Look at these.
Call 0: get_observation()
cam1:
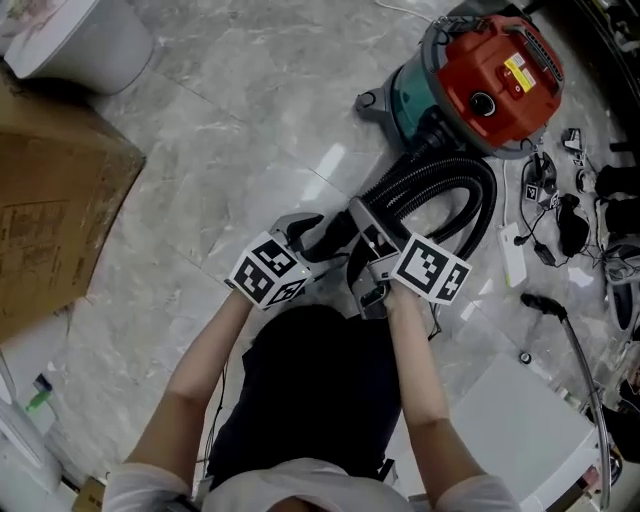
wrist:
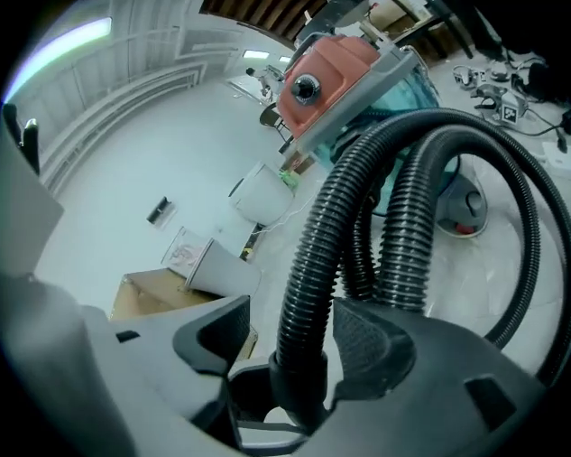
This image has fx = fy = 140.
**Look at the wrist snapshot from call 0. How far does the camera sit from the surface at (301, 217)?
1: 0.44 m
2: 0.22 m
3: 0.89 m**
3

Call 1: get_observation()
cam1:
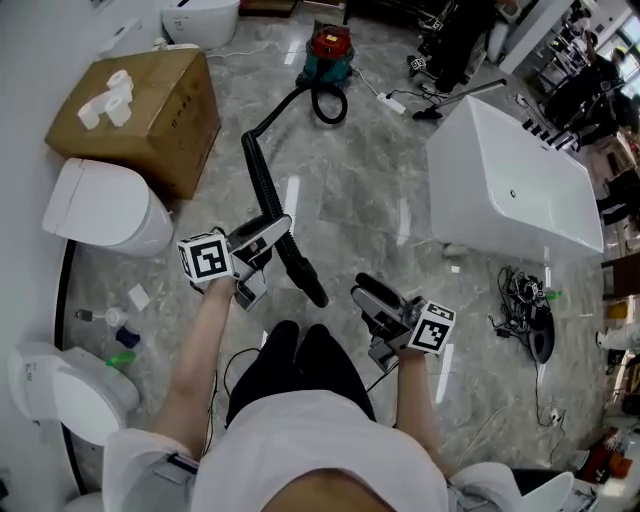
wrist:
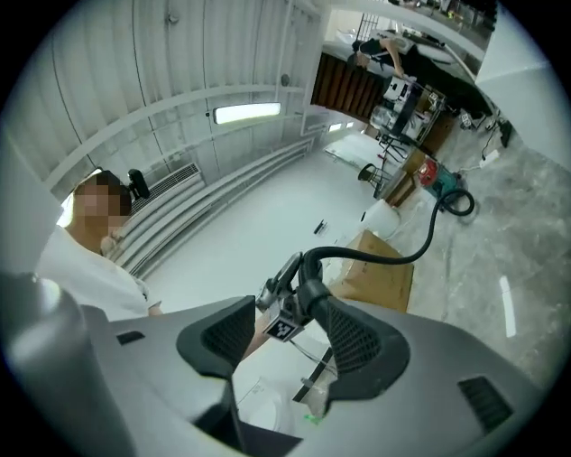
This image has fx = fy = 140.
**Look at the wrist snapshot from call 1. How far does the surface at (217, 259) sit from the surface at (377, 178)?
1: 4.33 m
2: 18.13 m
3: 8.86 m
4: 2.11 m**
1

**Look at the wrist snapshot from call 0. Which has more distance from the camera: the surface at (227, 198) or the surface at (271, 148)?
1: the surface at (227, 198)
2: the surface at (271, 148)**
2

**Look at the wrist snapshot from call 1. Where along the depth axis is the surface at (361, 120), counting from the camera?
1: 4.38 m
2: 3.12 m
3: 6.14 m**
2

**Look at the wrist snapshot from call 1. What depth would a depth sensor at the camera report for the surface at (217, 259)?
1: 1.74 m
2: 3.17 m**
1

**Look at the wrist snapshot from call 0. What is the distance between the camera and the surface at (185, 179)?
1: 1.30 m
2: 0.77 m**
1

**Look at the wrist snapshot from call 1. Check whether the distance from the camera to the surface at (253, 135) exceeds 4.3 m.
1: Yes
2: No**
2

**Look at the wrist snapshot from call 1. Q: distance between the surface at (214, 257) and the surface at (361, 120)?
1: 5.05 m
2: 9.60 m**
1

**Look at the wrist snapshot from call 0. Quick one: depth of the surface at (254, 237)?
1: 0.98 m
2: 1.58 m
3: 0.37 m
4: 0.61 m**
2

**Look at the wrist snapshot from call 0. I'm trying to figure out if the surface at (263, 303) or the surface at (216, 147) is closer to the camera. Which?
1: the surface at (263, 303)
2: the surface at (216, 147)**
1

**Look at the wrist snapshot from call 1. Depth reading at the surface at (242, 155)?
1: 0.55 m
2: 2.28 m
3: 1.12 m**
2

